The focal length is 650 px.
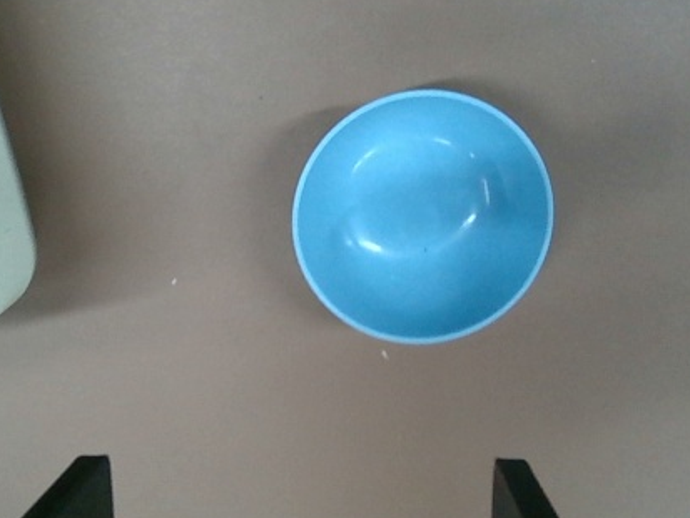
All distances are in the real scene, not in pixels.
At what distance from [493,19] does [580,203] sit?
0.395ft

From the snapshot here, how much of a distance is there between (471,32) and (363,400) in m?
0.24

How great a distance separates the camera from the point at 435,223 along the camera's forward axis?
0.38m

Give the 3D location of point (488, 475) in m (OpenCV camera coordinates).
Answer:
(0.099, 0.149, 0.447)

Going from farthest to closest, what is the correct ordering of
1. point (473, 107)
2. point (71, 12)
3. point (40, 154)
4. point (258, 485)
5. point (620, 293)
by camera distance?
1. point (258, 485)
2. point (620, 293)
3. point (40, 154)
4. point (71, 12)
5. point (473, 107)

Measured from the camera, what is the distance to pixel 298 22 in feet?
1.16

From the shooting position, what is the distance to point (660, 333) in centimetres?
41.6

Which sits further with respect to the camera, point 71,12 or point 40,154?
point 40,154

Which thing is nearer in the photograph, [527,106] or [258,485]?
[527,106]

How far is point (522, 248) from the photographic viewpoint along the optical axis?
35.4cm

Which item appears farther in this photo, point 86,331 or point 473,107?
point 86,331

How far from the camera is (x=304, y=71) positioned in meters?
0.36

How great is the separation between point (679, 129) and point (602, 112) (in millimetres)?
47

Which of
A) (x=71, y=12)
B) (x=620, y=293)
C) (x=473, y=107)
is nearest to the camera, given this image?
(x=473, y=107)

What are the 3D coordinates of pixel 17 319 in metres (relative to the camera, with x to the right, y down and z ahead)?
(-0.206, 0.038, 0.404)

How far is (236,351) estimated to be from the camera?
0.41m

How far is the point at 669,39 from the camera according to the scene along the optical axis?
0.36m

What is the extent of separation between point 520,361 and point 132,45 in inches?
11.93

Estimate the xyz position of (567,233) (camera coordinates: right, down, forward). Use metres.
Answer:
(0.136, -0.016, 0.395)

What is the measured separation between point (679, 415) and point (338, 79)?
0.32 m

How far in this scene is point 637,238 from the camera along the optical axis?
0.40 meters

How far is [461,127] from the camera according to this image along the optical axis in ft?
1.12

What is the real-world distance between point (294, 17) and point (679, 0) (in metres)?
0.21
